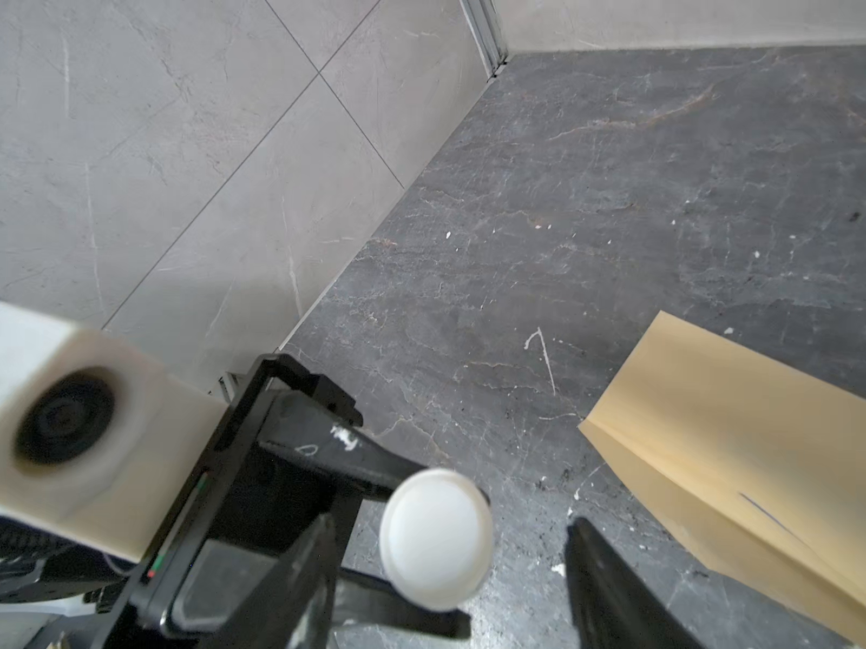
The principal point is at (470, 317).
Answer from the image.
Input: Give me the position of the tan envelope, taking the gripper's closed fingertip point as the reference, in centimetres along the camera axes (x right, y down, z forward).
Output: (22.8, 2.6, 14.3)
